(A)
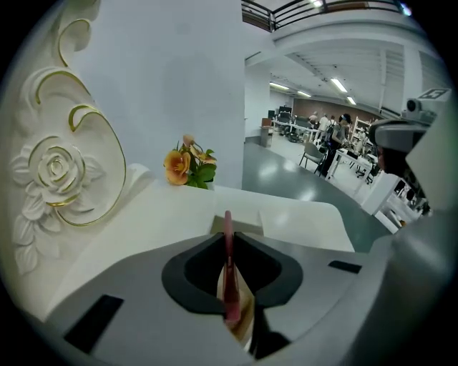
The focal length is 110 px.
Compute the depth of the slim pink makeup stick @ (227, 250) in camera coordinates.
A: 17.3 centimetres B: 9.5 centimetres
B: 9.5 centimetres
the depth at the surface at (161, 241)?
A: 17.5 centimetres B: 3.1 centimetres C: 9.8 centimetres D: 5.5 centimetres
C: 9.8 centimetres
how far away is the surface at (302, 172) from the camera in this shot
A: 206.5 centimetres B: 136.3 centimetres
A: 206.5 centimetres
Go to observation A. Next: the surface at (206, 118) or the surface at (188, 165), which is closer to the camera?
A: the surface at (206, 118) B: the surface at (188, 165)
B: the surface at (188, 165)
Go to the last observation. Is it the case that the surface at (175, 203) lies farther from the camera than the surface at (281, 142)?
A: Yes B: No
B: No
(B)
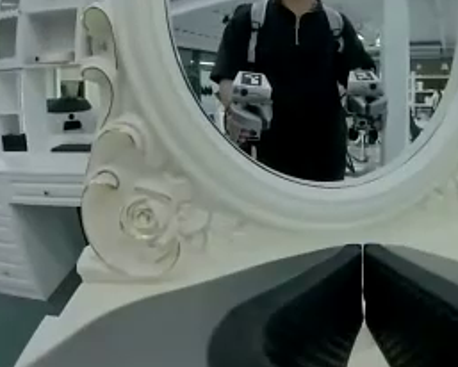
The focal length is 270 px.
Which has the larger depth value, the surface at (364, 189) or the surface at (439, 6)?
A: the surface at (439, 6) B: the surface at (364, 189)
A: the surface at (439, 6)
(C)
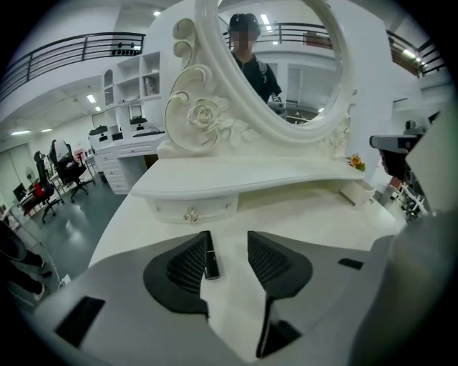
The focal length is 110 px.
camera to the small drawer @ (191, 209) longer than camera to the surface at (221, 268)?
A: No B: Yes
B: Yes
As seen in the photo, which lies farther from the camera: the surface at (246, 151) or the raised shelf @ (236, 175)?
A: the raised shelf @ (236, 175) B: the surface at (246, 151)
B: the surface at (246, 151)
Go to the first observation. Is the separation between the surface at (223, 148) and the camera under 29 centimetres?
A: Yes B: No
B: No
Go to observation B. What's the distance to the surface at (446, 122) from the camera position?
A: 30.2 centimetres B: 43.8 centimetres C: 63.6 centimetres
A: 30.2 centimetres
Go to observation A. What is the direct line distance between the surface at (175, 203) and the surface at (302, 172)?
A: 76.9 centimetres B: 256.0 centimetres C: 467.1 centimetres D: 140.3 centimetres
B: 256.0 centimetres
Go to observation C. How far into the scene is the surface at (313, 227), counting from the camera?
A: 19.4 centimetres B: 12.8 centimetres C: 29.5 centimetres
A: 19.4 centimetres
